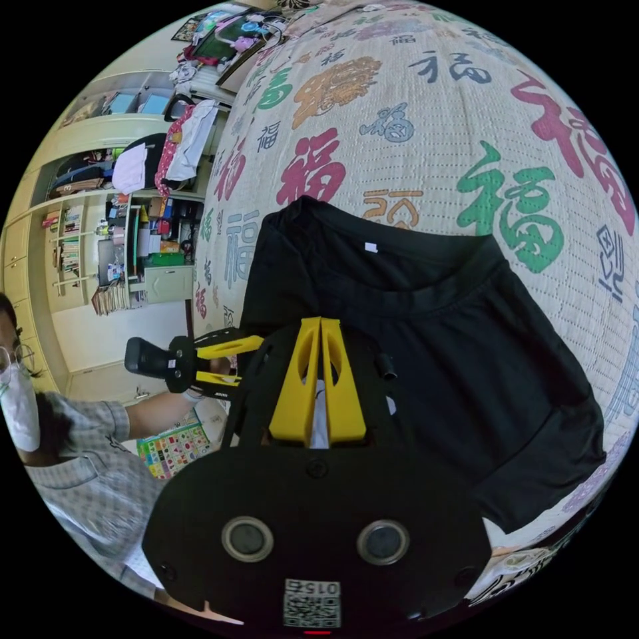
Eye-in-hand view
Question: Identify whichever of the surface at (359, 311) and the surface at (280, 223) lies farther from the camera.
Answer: The surface at (280, 223).

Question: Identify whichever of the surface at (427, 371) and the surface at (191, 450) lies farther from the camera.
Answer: The surface at (191, 450).

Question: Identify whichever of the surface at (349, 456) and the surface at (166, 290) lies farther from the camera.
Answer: The surface at (166, 290).

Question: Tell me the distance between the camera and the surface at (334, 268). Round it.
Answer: 20 centimeters.

